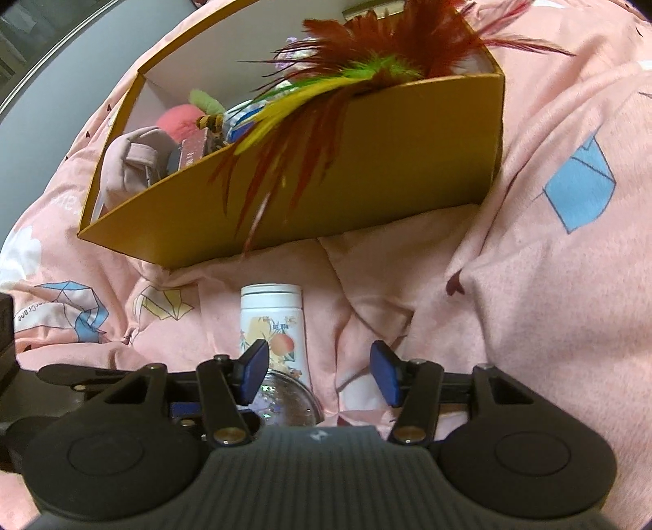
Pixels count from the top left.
Prompt: Please tell me the depth of pixel 233,92 as seen from the camera. I need it in cm. Just the number.
Response: 31.9

Prompt: Tell me how far into the scene the pale pink pouch at 131,163 sits, measured from the camera. I need it in cm. Just the number.
Response: 19.0

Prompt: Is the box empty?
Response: No, it has several things in it, including feathers.

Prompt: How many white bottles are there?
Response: Just one.

Prompt: More than 41 cm between the camera and the pink plush ball at 179,118?
Response: no

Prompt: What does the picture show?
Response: A black gripper reaches toward a small white container and a round metallic object on pink patterned fabric, with a golden-yellow box of feathers and other items behind them.

